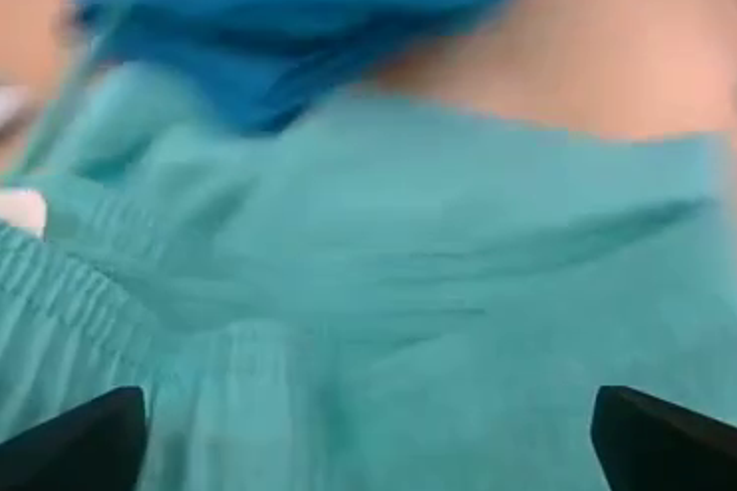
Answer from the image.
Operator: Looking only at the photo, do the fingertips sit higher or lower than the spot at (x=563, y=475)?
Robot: In the photo, the fingertips appear higher than the spot at (x=563, y=475).
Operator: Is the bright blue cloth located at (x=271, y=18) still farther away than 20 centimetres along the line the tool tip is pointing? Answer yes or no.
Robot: No.
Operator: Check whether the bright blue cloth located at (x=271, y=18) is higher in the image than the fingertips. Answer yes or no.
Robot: Yes.
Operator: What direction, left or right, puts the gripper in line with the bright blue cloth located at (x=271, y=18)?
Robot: Left, as far as I can tell.
